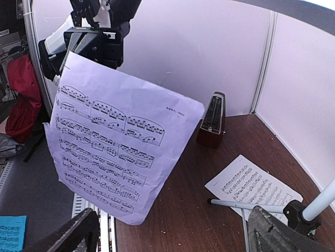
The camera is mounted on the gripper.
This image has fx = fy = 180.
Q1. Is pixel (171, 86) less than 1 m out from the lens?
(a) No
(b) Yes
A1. b

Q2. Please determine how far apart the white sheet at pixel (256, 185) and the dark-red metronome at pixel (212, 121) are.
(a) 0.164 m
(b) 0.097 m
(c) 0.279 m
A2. c

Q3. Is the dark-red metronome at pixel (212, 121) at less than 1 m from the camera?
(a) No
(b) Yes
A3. b

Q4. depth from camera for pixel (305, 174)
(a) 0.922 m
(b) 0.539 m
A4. b

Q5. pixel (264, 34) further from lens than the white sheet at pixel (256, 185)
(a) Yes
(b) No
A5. a

